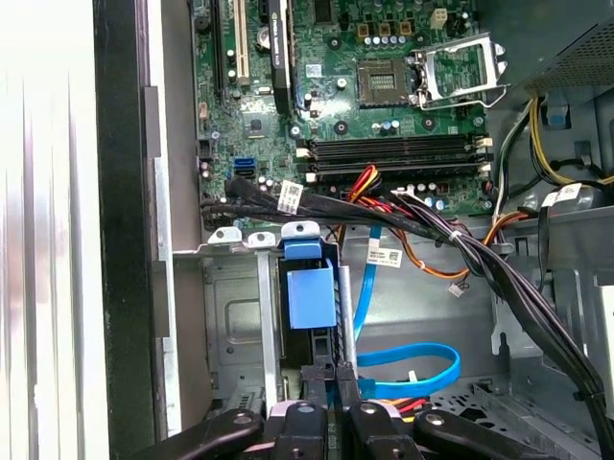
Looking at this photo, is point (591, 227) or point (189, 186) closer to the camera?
point (591, 227)

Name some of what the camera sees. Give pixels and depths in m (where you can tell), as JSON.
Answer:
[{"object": "loose blue flat cable", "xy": [443, 378]}, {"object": "bay wall", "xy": [231, 321], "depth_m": 0.320}, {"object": "carrier", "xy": [312, 298], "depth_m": 0.172}]

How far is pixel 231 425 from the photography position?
3.85 inches

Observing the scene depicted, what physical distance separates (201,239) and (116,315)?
160 millimetres

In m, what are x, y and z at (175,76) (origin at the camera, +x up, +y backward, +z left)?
(0.109, -0.262, 0.090)

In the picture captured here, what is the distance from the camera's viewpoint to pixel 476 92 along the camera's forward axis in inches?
12.29

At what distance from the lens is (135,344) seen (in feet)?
0.497

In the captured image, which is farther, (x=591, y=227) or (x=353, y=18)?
(x=353, y=18)

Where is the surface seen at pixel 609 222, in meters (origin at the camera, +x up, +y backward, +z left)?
(0.006, -0.204, -0.165)

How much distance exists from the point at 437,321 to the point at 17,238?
369 millimetres

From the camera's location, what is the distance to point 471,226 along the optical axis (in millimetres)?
322

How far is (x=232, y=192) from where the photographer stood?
0.908 ft

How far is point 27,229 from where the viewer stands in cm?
32.4

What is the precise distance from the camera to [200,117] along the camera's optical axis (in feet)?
1.037

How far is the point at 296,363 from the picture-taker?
174mm

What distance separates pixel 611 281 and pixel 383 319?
0.541 ft

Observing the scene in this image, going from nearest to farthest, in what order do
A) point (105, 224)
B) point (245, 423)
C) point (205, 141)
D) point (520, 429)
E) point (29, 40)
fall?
1. point (245, 423)
2. point (105, 224)
3. point (520, 429)
4. point (205, 141)
5. point (29, 40)

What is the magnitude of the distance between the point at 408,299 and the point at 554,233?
0.126 m
